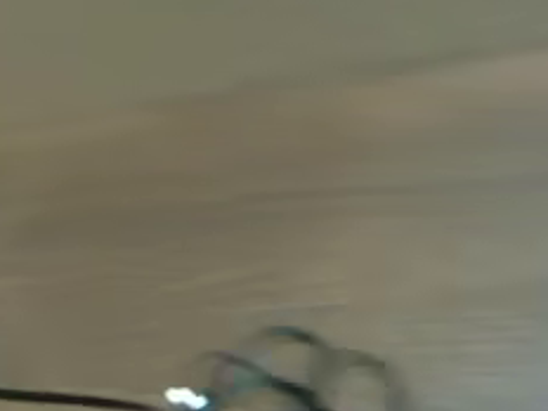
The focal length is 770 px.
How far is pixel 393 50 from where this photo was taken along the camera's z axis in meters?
0.758

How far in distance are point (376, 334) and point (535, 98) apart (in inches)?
10.15

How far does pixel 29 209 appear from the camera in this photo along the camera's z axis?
0.848m

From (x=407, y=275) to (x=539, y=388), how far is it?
0.134 metres

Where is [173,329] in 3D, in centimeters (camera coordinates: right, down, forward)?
(-8.5, 10.4, 63.9)

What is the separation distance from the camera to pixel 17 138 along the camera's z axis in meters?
0.975

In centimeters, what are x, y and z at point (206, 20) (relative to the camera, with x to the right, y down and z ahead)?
(-7.1, -19.3, 79.5)

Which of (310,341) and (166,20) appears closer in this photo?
(310,341)

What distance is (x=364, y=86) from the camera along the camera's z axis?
2.511 ft

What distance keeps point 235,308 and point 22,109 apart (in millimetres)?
528

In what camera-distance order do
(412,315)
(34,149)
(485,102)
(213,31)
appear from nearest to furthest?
(412,315) < (485,102) < (213,31) < (34,149)

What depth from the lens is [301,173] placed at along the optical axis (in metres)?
0.714

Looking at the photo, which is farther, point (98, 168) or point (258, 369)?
point (98, 168)

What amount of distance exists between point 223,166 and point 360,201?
166mm

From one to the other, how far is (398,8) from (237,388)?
380 mm

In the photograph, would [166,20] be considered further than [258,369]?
Yes

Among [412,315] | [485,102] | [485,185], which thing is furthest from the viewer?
[485,102]

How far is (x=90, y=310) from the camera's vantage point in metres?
0.695

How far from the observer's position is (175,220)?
73.6cm

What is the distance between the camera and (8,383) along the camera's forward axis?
670 mm

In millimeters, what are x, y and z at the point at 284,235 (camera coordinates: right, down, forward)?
(8, 26, 665)

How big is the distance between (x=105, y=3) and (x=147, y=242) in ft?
0.903

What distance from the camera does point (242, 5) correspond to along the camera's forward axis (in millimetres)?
769
